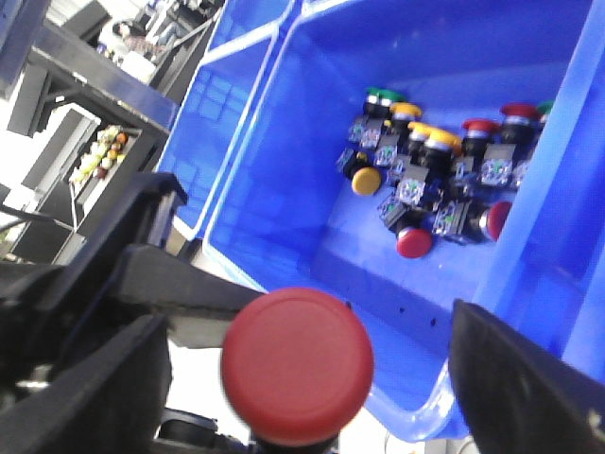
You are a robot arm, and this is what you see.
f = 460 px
Question: What's the depth of the surface at (222, 58) in this frame? Tell me briefly.
Answer: Looks like 33.3 inches.

Question: What's the distance from my viewpoint to the surface at (346, 141)? Tell me briefly.
Answer: It's roughly 25.6 inches from the lens.

Question: please estimate depth for the surface at (95, 280)
Tell me briefly.
Answer: 6.4 inches or so.

